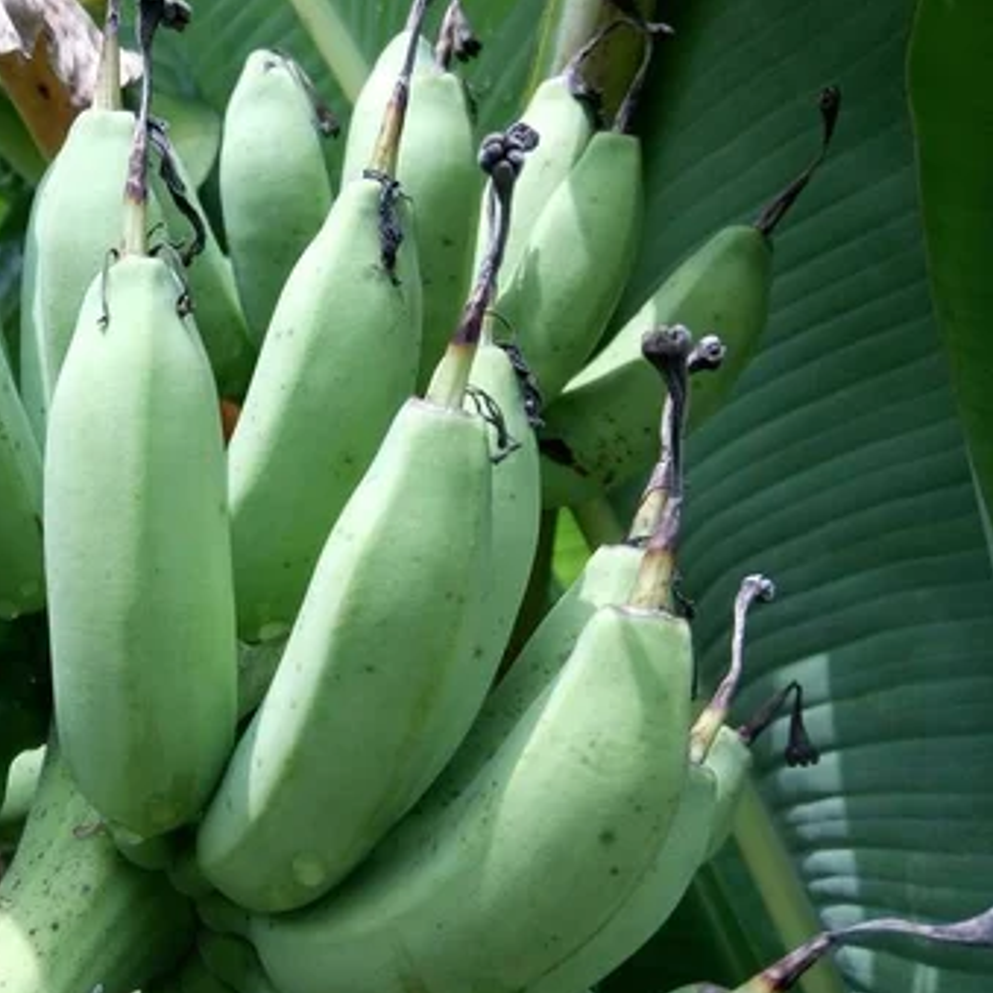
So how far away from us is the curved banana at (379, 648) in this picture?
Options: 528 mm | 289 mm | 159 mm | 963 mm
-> 528 mm
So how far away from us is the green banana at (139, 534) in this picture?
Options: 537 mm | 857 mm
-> 537 mm
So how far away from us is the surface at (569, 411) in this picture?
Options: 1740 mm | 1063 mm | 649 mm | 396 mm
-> 649 mm
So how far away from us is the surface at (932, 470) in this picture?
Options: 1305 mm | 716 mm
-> 716 mm
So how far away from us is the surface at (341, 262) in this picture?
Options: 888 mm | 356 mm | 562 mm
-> 562 mm
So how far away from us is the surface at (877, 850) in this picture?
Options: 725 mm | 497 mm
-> 725 mm
